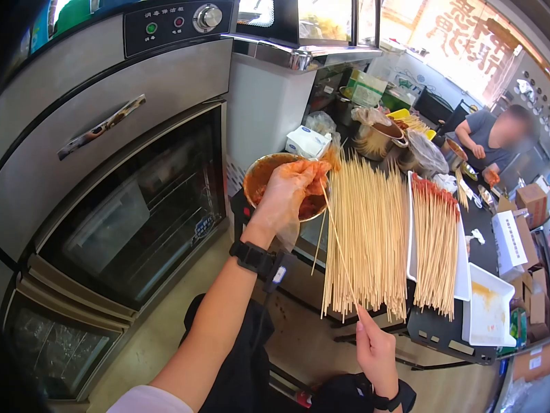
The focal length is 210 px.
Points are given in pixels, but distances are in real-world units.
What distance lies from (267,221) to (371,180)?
1.387 ft

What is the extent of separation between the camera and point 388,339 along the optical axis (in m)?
0.213

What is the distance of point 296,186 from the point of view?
11.76 inches

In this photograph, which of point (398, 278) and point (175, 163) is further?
point (175, 163)

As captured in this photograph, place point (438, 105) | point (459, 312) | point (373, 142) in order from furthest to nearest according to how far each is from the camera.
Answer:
point (438, 105) → point (373, 142) → point (459, 312)

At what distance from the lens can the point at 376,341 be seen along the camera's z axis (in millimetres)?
220

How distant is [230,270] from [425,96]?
249.2cm

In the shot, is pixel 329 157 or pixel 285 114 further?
pixel 329 157

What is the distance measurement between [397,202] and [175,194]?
0.822 meters

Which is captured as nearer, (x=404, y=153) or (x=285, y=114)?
(x=285, y=114)

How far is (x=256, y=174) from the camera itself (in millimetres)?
408

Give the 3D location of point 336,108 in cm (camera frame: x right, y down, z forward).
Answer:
(24.0, -39.8, 76.4)

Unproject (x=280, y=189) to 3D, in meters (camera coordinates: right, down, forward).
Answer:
(0.007, -0.024, 0.299)

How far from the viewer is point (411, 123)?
0.876 meters

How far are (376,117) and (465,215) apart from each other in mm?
554

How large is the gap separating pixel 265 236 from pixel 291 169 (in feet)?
0.363

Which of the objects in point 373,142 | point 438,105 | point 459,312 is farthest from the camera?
point 438,105

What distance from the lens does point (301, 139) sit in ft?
1.829

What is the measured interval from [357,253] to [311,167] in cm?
23.0

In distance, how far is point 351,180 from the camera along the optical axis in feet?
1.844

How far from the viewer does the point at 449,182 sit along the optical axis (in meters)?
0.592

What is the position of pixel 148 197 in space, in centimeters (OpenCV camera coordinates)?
(-41.0, -2.8, 59.3)

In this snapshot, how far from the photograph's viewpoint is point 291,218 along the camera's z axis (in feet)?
0.975
